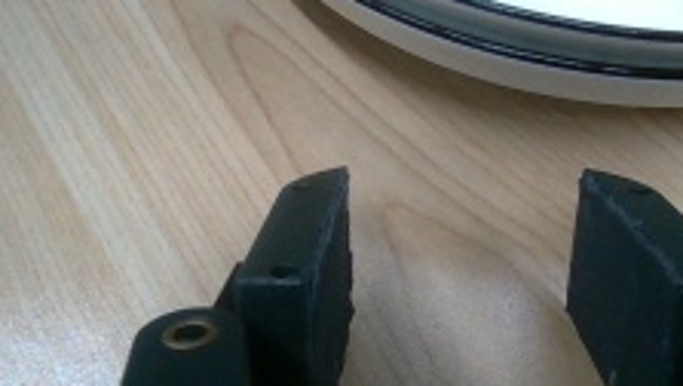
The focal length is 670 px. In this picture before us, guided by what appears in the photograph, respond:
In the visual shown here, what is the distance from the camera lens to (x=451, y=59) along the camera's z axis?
4.36 inches

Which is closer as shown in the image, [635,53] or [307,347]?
[307,347]

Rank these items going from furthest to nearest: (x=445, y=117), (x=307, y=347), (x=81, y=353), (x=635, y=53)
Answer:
1. (x=445, y=117)
2. (x=81, y=353)
3. (x=635, y=53)
4. (x=307, y=347)

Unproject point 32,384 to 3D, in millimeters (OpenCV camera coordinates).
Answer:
(-50, 31, 112)

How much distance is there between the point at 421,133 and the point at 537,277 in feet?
0.12

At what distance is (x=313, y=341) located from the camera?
7.2 centimetres

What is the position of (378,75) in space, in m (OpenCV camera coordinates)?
(0.008, -0.025, 0.142)

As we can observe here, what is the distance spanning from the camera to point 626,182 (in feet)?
0.28

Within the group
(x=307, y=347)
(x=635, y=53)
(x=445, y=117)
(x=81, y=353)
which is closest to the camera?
(x=307, y=347)

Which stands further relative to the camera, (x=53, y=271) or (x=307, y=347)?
(x=53, y=271)

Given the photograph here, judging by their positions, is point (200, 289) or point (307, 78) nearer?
point (200, 289)

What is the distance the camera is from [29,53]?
0.15m

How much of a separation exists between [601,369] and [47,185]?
0.347 feet

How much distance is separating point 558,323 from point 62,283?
87 millimetres

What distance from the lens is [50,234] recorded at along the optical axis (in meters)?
0.13

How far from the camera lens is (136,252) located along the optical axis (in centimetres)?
12.4

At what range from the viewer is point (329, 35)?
5.89 inches

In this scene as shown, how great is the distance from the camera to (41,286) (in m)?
0.12

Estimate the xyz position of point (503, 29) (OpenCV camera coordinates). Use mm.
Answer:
(24, -24, 97)

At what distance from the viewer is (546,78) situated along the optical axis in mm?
103

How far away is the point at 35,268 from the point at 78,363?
0.02 m

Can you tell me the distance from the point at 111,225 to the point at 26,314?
21mm
